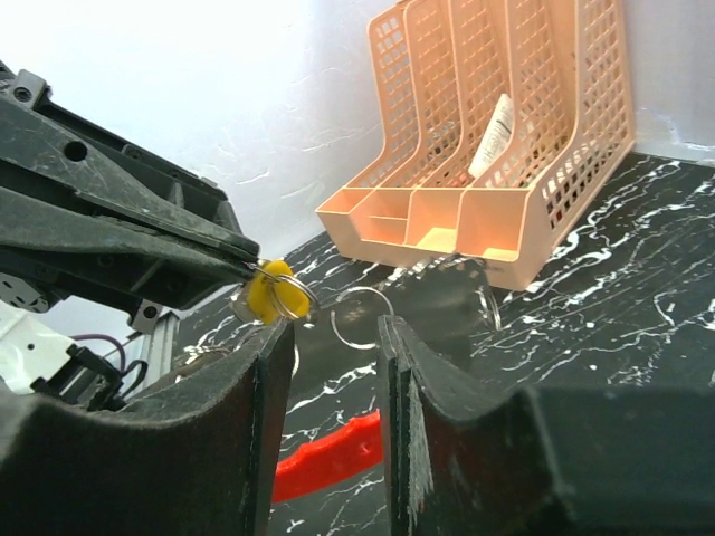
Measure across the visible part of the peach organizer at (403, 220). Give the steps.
Real size ≈ 36.0 cm
Edges: (380, 108), (624, 156)
Apparent size = sqrt((624 - 380)^2 + (156 - 108)^2) = 249 px
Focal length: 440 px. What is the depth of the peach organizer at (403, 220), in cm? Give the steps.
Depth = focal length * real size / apparent size = 440 * 36.0 / 249 = 63.6 cm
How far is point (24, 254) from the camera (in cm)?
17.2
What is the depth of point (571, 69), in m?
0.590
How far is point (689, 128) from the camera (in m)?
0.526
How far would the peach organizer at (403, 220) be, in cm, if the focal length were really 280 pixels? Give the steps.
Depth = focal length * real size / apparent size = 280 * 36.0 / 249 = 40.5 cm
